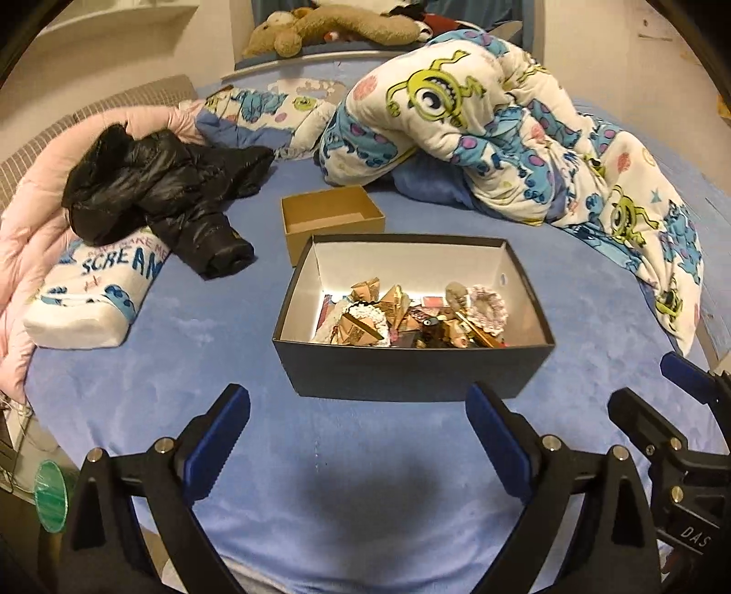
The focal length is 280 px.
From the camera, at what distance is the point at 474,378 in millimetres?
291

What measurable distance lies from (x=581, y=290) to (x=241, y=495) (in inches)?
27.27

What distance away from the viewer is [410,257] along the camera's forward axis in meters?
0.426

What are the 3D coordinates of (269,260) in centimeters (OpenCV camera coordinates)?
(-18.6, -9.4, 56.4)

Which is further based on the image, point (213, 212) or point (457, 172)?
point (457, 172)

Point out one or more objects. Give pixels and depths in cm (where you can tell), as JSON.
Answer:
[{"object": "blue bedsheet", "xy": [366, 439], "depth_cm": 31.2}, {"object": "cartoon monster blanket", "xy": [502, 137], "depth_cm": 56.3}, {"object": "small brown cardboard box", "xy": [331, 219]}, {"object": "black puffer jacket", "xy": [159, 191], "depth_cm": 49.0}, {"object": "dark shoebox", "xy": [414, 372], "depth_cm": 28.8}, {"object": "pillow", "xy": [86, 301]}]

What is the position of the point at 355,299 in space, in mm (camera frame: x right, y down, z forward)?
(-5, -9, 456)

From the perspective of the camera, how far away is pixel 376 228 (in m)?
0.536

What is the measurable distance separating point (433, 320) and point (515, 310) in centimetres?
13.1

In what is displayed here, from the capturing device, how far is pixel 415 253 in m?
0.421

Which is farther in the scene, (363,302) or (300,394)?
(363,302)

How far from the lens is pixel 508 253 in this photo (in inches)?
14.74

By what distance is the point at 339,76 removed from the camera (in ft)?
3.121

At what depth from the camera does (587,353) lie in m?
0.356

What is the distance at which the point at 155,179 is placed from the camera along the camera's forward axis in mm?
478

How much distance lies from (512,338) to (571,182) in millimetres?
558

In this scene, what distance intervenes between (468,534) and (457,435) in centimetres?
13.0

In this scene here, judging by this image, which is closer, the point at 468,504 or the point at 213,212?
the point at 468,504
